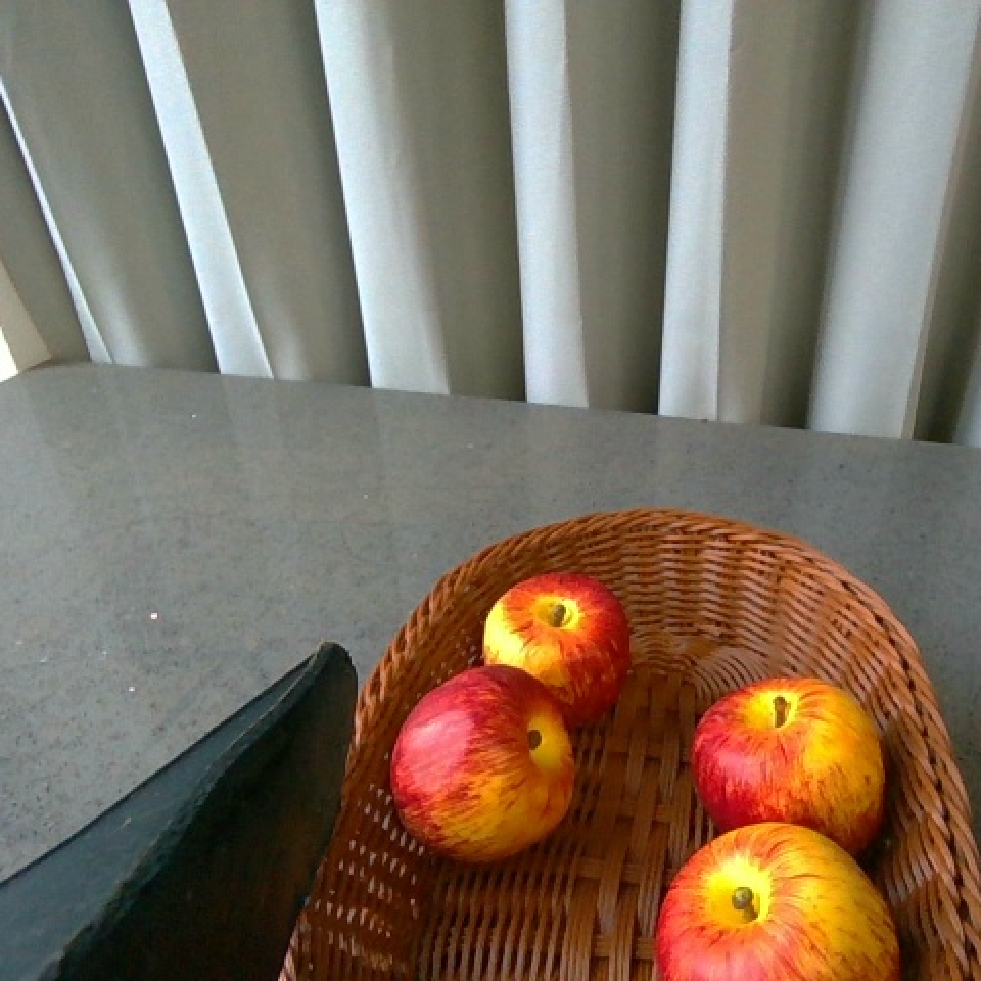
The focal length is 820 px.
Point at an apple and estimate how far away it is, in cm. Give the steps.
Location: (485, 751)
Edges: (482, 667), (482, 861)
Apparent size = 861 - 667 = 194 px
Real size ≈ 7.1 cm
Distance = focal length · real size / apparent size = 820 · 7.1 / 194 = 30.0 cm
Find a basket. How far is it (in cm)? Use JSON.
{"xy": [734, 603], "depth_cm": 44.3}
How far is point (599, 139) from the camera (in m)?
0.60
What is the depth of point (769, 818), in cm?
29.9
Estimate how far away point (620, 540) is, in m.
0.45
